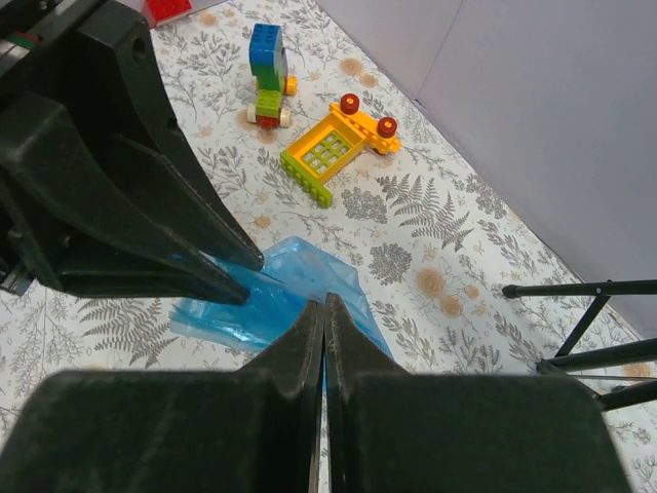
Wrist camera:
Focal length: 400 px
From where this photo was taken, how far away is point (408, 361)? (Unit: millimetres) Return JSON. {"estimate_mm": 495}
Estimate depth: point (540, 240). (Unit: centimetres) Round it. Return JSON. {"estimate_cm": 58}
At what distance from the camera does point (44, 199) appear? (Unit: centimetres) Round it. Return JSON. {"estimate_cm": 11}
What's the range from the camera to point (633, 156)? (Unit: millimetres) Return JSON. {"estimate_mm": 436}
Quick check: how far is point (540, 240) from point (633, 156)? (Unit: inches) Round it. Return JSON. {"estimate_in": 7}
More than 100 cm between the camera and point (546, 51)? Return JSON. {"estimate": false}
